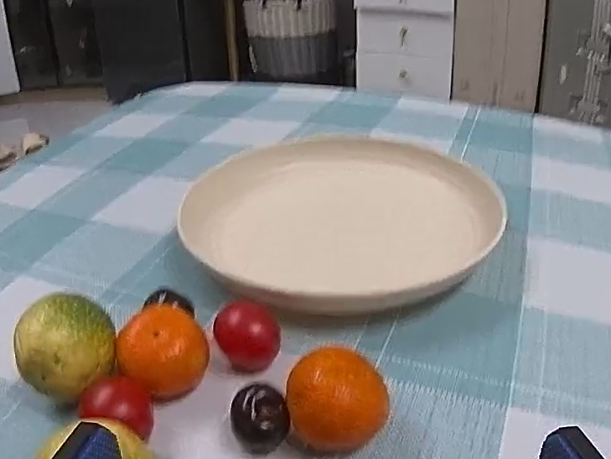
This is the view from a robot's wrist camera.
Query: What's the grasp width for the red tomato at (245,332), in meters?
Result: 0.028 meters
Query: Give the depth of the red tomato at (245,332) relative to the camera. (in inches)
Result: 9.0 inches
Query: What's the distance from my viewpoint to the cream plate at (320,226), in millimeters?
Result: 336 millimeters
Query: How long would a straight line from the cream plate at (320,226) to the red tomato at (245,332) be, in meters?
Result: 0.127 meters
